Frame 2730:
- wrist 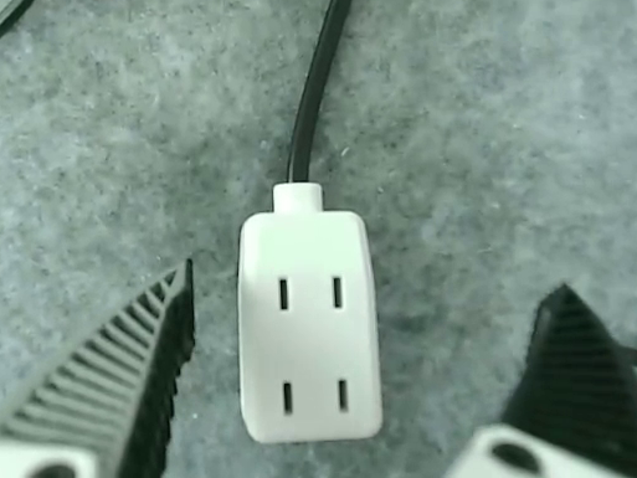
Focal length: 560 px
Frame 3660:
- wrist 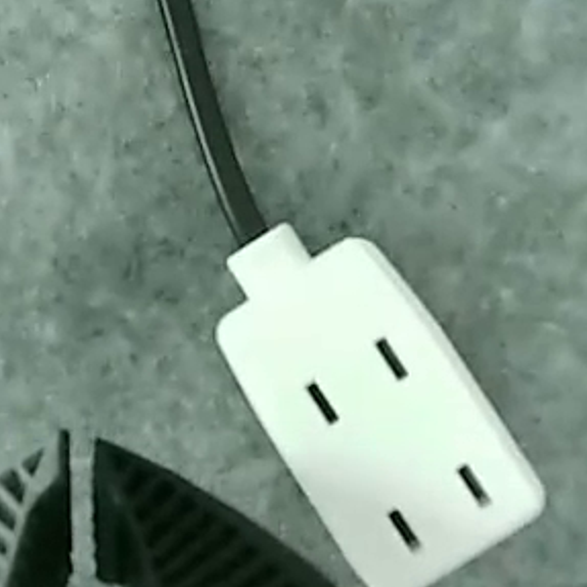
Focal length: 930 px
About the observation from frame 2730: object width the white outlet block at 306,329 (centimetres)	3
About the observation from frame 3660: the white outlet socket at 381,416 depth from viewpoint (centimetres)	12
